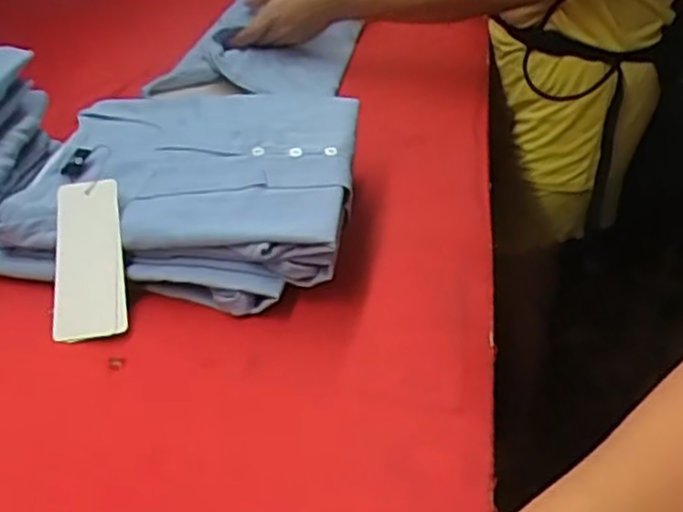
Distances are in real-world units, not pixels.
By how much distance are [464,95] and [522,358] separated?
873 millimetres

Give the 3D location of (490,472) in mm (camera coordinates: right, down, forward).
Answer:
(92, 133, 447)

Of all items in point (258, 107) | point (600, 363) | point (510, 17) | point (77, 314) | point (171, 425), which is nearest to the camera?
point (171, 425)

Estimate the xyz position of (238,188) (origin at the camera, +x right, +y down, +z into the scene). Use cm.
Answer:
(-8.0, -5.2, 56.6)

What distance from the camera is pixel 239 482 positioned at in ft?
1.408

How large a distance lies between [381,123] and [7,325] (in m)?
0.627

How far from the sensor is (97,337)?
1.669 feet

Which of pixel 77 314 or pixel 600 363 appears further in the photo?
pixel 600 363

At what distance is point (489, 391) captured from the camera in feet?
1.662

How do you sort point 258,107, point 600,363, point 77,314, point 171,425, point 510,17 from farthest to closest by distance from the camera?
point 600,363 > point 510,17 > point 258,107 > point 77,314 > point 171,425

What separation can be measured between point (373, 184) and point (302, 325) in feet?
0.662

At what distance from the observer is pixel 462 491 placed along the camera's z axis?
0.434 m

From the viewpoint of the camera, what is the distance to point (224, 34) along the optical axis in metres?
0.896

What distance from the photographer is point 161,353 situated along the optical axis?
0.505 metres

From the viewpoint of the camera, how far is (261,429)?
0.462 meters

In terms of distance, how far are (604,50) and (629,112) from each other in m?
0.105

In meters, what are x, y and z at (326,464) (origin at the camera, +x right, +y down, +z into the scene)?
(-0.009, 0.127, 0.445)

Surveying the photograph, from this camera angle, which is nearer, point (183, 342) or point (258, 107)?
point (183, 342)

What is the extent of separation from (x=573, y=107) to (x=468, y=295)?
1.840 ft

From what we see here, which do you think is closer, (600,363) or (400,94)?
(400,94)

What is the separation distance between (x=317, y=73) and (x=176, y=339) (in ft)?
1.593

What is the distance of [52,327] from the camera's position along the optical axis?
520mm

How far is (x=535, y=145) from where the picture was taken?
1.088 metres
